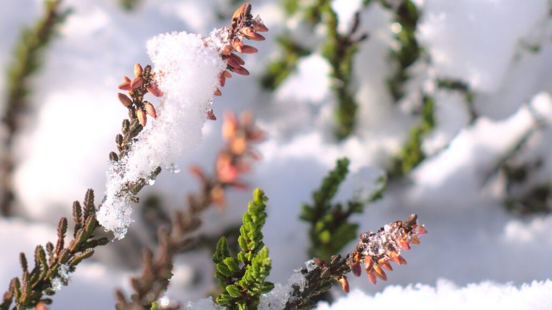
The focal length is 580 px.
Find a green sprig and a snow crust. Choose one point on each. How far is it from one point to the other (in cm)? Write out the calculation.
Green sprig: pixel (335, 214), depth ≈ 17.5 cm
Snow crust: pixel (172, 120), depth ≈ 11.9 cm
Gap in the image plane ≈ 4.6 cm
Depth gap = 17.5 - 11.9 = 5.6 cm
Straight-line distance = √(gap in the image plane² + depth gap²) = √(4.6² + 5.6²) = 7.2 cm
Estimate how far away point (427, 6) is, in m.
0.200
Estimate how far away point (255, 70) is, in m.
0.228
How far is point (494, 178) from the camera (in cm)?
20.3
